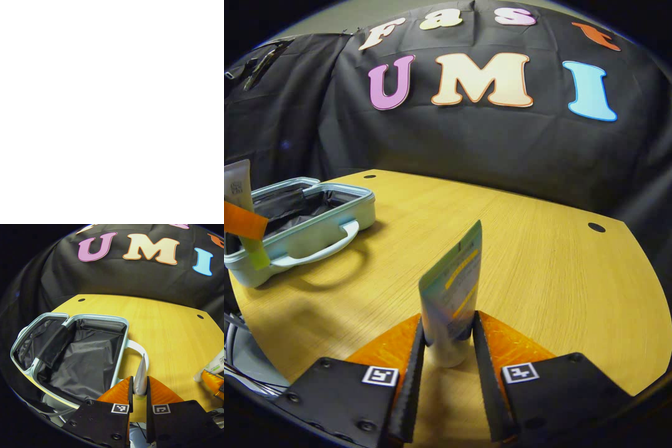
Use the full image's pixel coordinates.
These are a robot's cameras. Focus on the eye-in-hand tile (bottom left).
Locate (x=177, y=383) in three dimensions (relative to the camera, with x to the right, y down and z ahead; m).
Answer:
(0.173, 0.156, 0.207)

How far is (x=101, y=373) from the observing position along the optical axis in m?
0.255

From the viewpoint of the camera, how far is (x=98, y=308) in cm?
54.1

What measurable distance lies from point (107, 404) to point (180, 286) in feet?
2.423

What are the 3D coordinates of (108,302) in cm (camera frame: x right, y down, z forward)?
(-3.5, -23.9, 59.9)

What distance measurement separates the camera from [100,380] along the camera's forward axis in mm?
241

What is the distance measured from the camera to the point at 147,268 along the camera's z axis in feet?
1.491

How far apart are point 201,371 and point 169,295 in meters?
0.591

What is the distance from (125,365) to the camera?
11.13 inches

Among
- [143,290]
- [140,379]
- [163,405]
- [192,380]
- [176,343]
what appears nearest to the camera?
[163,405]

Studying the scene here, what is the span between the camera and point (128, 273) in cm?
52.3

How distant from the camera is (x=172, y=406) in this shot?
0.161ft

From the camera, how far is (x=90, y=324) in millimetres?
363

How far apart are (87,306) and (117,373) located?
0.508 meters

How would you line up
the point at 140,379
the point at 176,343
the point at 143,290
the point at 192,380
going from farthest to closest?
1. the point at 143,290
2. the point at 176,343
3. the point at 192,380
4. the point at 140,379

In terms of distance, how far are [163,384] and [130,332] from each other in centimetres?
29.5

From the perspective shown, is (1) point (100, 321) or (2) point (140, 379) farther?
(1) point (100, 321)

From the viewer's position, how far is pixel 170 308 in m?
0.517

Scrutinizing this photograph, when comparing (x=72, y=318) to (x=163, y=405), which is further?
(x=72, y=318)

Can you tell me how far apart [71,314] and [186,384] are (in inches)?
24.87

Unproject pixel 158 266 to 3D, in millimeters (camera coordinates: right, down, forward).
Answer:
(236, -495, 425)

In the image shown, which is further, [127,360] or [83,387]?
[127,360]

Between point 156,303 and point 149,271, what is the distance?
0.257 metres
